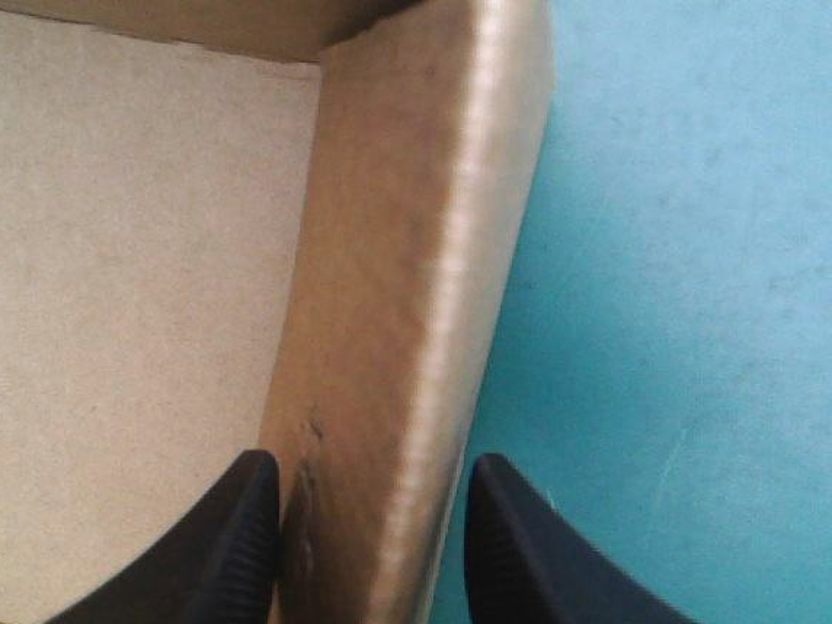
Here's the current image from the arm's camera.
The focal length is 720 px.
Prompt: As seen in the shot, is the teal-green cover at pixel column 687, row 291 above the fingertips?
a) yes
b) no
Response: a

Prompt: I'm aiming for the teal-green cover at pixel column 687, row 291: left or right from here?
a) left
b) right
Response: b

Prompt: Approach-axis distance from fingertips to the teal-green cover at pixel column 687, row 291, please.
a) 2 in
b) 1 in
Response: a

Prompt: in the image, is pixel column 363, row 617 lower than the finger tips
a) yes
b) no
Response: a

